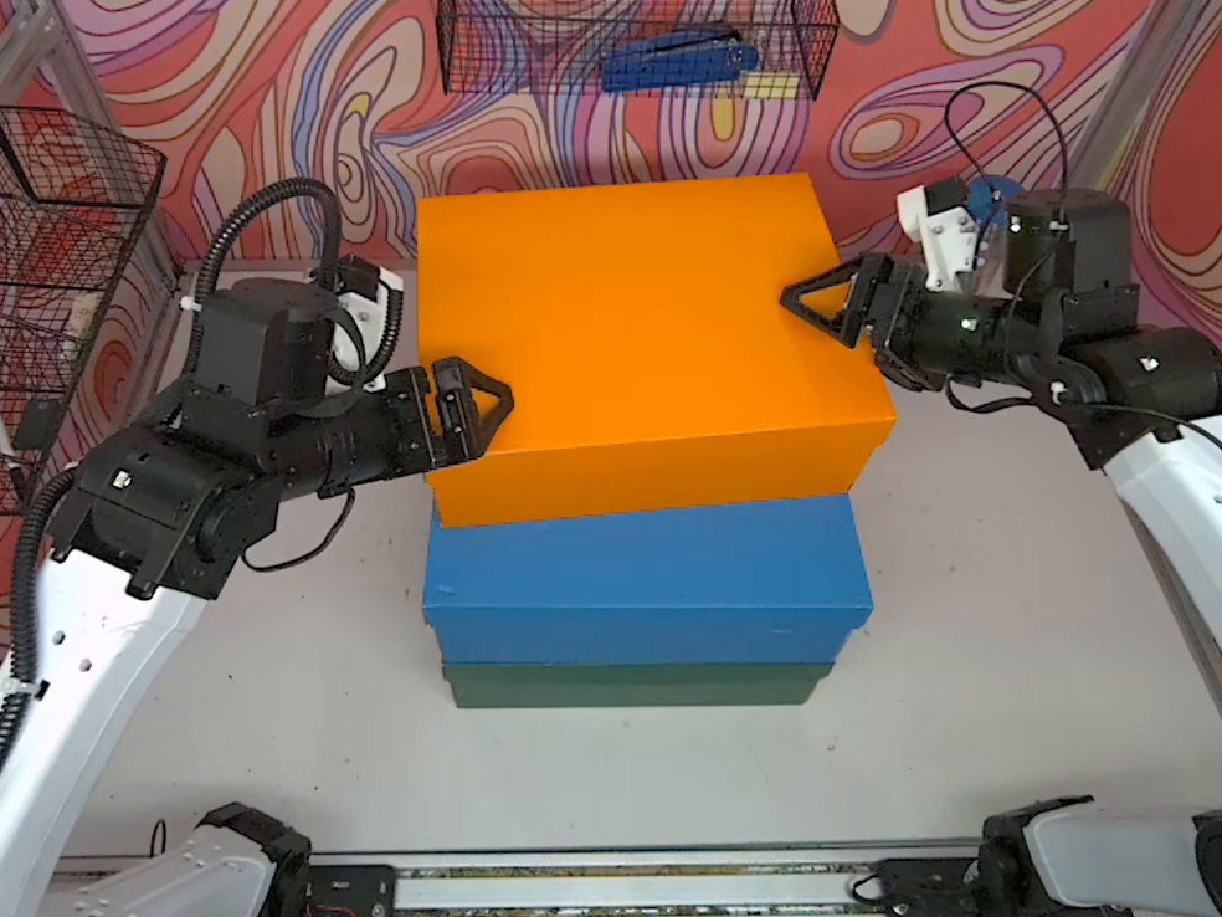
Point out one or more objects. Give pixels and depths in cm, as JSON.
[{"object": "blue stapler in basket", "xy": [728, 56], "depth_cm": 87.9}, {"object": "green shoebox", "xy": [475, 684], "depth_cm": 80.3}]
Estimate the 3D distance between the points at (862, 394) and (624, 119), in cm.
56.6
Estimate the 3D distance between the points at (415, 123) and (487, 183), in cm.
12.1
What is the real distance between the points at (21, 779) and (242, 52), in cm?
83.6
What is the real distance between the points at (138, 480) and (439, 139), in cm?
77.1
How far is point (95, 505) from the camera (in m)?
0.429
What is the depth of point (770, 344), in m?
0.686
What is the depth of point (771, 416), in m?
0.646
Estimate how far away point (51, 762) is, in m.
0.385
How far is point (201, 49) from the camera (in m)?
1.024
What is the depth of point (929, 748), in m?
0.850
